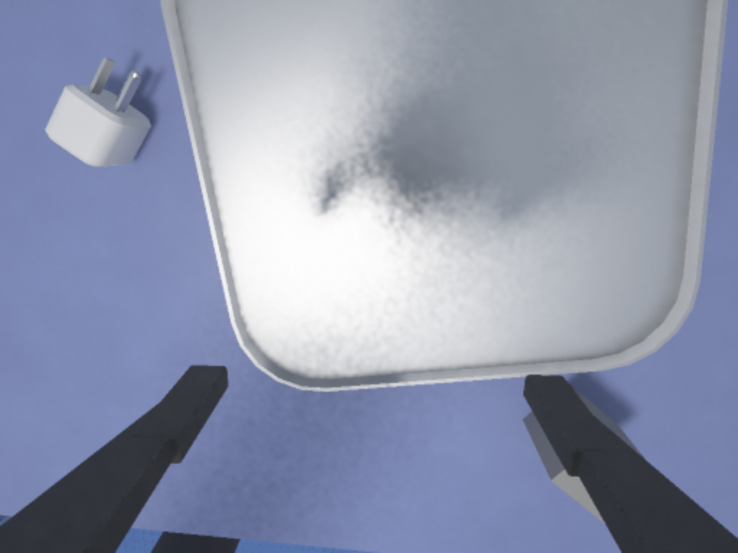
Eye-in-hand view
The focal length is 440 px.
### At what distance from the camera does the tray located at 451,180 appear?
21.4 cm.

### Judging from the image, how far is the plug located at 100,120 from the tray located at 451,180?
15.8 cm.

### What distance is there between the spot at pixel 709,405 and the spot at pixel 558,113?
18.4 cm.

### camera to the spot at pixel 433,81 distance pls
20.2 cm.

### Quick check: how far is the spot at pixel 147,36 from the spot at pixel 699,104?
25.6 cm.

